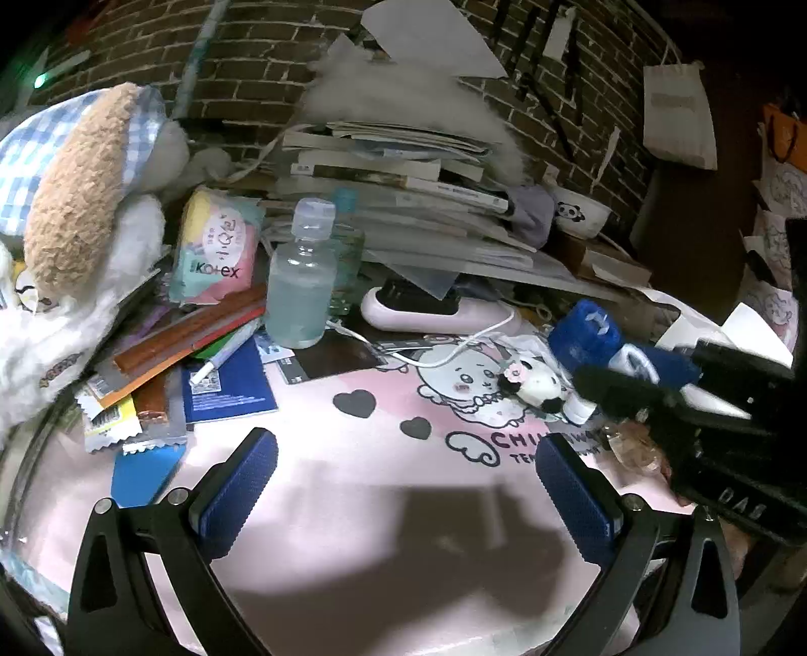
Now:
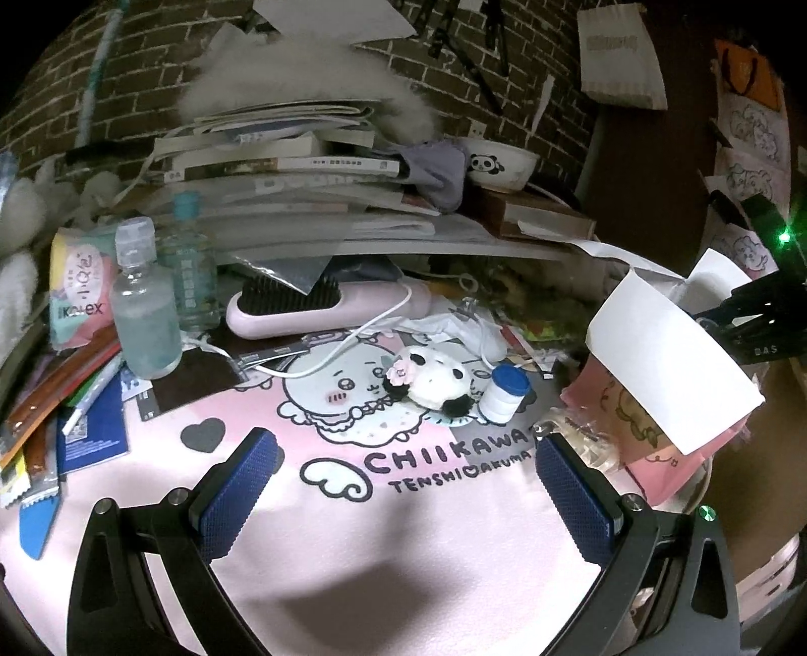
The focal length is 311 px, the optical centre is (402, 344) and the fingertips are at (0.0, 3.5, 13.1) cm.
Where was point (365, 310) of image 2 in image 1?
[477, 322]
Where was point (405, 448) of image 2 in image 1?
[517, 432]
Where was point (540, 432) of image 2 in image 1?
[608, 433]
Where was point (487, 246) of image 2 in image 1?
[570, 283]
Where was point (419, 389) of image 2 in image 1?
[528, 387]
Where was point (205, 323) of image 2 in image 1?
[335, 309]
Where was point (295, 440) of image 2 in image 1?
[437, 415]
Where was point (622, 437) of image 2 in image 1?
[665, 447]
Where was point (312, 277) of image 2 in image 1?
[442, 286]
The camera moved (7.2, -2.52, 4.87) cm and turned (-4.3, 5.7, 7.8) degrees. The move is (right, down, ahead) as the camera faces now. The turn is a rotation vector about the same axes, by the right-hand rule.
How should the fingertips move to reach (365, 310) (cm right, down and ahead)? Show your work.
Same point in image 1: (477, 322)
Lens distortion: small
Corrected for the turn = (477, 322) rotated by (4.3, -5.7, -7.8) degrees = (440, 291)
Parallax in x = 440 - 365 = 75 px
Pixels from centre = 440 - 402 = 38 px
Depth = (focal length * move right - pixels from centre * move ahead) / parallax = (311 * 7.2 - 38 * 4.87) / 75 = (2239.2 - 185.06) / 75 = 2054.14 / 75 = 27.4 cm
Right of the camera = (x - centre x) * depth / focal length = (365 - 402) * 27.4 / 311 = -3.3 cm
Down from the camera = (y - centre y) * depth / focal length = (310 - 344) * 27.4 / 311 = -3.0 cm
Offset = (right, down, depth) - fingertips = (-3.3, -3.0, 27.4) - (0.0, 3.5, 13.1) = (-3.3, -6.5, 14.3) cm
Would the fingertips close on that exact spot? no
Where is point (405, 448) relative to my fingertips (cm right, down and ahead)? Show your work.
Same point in image 1: (517, 432)
Lens distortion: too large to triangulate
Estimated depth ~ 18.7 cm
Right of the camera ~ 0.2 cm
Down from the camera ~ 6.5 cm
Offset = (right, down, depth) - fingertips = (0.2, 6.5, 18.7) - (0.0, 3.5, 13.1) = (0.2, 3.0, 5.6) cm
Would the fingertips close on that exact spot? no
